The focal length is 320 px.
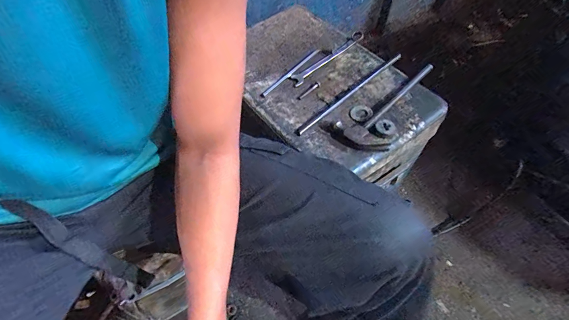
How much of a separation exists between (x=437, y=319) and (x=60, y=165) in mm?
842

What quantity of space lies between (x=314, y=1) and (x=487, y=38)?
2.789 feet

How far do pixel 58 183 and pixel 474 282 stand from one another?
3.024 ft

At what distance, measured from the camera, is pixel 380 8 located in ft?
3.931

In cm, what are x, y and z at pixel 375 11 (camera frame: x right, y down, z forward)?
(33.8, -55.2, 121.0)

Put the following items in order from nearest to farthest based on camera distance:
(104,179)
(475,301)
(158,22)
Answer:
(158,22) → (104,179) → (475,301)

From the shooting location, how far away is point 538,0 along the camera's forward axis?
1338 mm

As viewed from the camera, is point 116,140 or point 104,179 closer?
point 116,140

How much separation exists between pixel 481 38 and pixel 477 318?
1.147 m

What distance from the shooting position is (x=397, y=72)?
704 mm

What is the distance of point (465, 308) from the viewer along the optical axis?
2.559ft

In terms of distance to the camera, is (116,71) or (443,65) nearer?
(116,71)

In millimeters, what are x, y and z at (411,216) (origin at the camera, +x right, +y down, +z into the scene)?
(148, 66, 372)

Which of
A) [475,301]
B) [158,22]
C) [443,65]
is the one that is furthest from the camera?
[443,65]

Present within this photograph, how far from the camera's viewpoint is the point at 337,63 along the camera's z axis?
28.78 inches

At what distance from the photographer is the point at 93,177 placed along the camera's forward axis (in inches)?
12.75

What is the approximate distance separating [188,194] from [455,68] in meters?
1.384

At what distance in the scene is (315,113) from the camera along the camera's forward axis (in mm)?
645

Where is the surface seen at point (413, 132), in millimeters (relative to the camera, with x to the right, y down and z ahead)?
(243, -52, 609)

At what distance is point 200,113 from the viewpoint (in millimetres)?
326

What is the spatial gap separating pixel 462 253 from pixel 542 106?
1.530ft

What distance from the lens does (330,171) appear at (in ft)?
1.362
